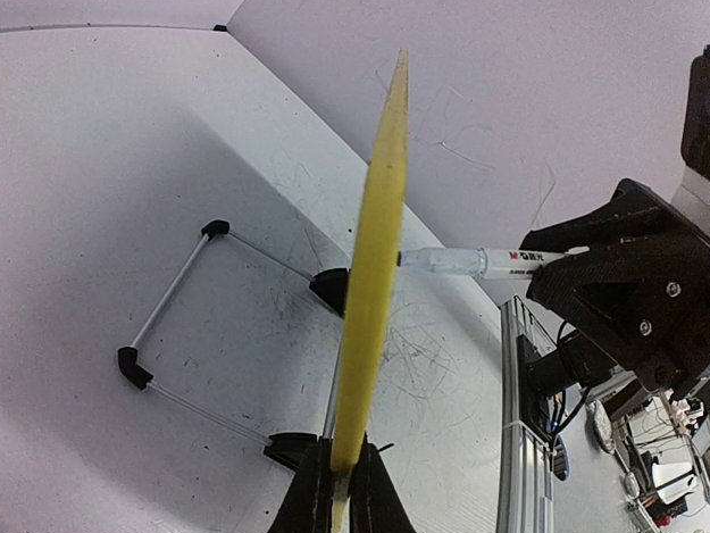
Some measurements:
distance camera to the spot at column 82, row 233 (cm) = 21.0
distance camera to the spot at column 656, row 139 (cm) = 48.1
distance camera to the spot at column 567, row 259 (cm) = 12.4
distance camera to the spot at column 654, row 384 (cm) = 13.2
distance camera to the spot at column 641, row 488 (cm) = 70.7
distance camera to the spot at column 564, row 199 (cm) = 58.0
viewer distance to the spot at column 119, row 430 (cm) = 16.5
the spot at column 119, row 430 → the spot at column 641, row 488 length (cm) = 114.3
